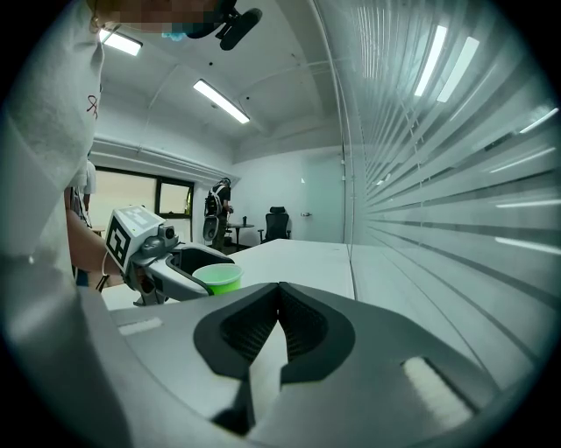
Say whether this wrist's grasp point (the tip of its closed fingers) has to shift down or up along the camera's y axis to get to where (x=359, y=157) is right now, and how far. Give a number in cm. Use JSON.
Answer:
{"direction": "up", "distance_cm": 32.1}

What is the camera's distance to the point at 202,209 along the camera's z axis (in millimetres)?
3206

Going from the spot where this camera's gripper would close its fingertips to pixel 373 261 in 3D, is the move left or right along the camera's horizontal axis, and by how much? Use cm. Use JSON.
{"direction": "right", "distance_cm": 23.1}

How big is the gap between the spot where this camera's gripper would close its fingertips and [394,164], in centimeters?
25.9

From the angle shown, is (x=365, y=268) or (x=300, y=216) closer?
(x=365, y=268)

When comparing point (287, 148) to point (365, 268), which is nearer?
point (365, 268)

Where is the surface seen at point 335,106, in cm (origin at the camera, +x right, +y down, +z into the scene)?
(120.4, -254.9, 229.0)

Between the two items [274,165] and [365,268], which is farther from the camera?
[274,165]

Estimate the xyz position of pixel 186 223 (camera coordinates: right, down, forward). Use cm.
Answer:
(-246.2, 7.1, 303.6)

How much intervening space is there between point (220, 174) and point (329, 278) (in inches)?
138.57

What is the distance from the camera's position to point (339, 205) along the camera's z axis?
2.464m

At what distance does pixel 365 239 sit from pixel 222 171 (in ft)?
11.408

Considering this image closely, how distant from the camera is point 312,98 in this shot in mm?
2073

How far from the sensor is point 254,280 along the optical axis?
1.437 feet

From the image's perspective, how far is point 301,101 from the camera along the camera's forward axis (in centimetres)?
225.6

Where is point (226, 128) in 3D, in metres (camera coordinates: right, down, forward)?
(-1.463, -2.498, 3.010)

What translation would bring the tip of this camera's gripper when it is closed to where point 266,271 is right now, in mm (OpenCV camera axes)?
(-50, 154, 412)

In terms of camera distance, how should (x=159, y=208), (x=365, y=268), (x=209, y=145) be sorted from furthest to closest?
(x=209, y=145), (x=159, y=208), (x=365, y=268)

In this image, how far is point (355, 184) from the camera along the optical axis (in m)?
0.610

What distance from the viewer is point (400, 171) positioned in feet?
0.515

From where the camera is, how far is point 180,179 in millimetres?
2747

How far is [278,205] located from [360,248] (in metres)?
2.692

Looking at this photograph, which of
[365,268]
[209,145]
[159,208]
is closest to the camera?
[365,268]

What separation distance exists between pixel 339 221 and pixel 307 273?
2.243 m

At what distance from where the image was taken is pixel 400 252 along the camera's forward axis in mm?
154

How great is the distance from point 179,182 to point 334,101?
4.016 m

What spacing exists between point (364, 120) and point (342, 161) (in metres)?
2.450
